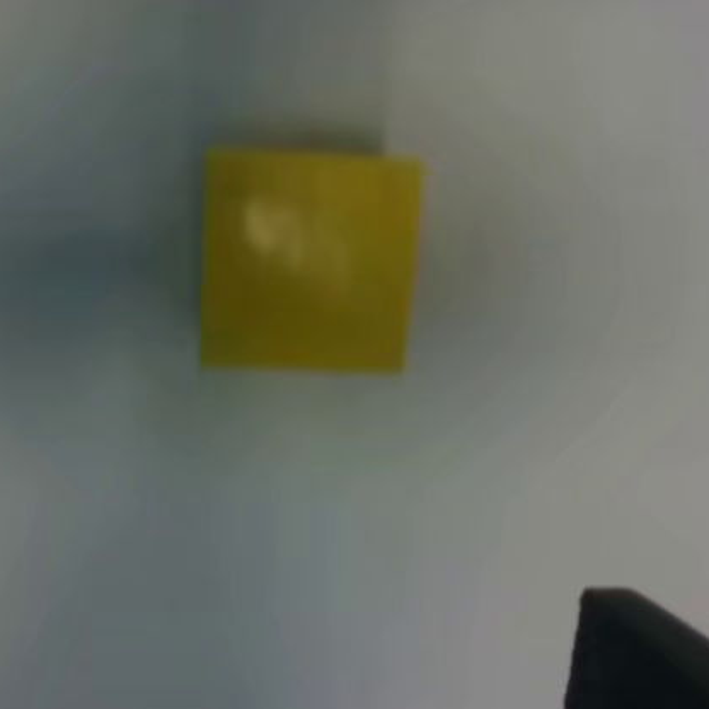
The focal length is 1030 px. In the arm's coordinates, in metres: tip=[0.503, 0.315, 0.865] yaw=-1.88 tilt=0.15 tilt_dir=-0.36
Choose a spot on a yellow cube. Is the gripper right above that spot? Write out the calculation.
Yellow cube: at (311, 263)
Where the gripper would land: (218, 373)
Gap right in the picture ≈ 0.016 m
Gap up in the picture ≈ 0.031 m
Picture right, in the arm's axes = (cos(yaw), sin(yaw)) = (cos(-1.88), sin(-1.88)) = (-0.304, -0.953)
Picture up, in the arm's axes = (-sin(yaw), cos(yaw)) = (0.953, -0.304)
Move = gap right × picture right + gap up × picture up = 0.016 × (-0.304, -0.953) + 0.031 × (0.953, -0.304) = (0.025, -0.025) m
New position = tip + move = (0.503, 0.315) + (0.025, -0.025) = (0.528, 0.290) m
Length of the move = √(0.025² + (-0.025)²) = 0.035 m
Lined up (within 0.02 m)? 0.035 ≥ 0.02, so no
